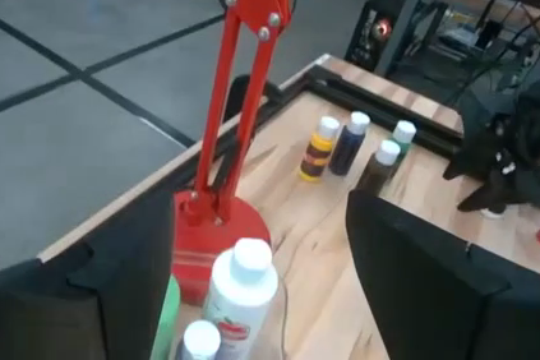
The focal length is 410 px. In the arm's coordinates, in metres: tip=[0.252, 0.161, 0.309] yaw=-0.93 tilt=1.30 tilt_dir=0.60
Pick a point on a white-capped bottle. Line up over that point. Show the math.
White-capped bottle: at (245, 275)
Going straight down, the gripper lands: below the picture
Offset right in the picture ~ 0.023 m
Offset up in the picture ~ 0.099 m
Picture right, in the arm's axes = (cos(yaw), sin(yaw)) = (cos(-0.93), sin(-0.93)) = (0.598, -0.802)
Picture up, in the arm's axes = (-sin(yaw), cos(yaw)) = (0.802, 0.598)
Move = offset right * picture right + offset up * picture up = 0.023 * (0.598, -0.802) + 0.099 * (0.802, 0.598) = (0.093, 0.041) m
Target = tip + move = (0.252, 0.161) + (0.093, 0.041) = (0.345, 0.202) m
Distance to move = sqrt(0.093**2 + 0.041**2) = 0.102 m
Already lined up (within 0.02 m)? 0.102 >= 0.02, so no
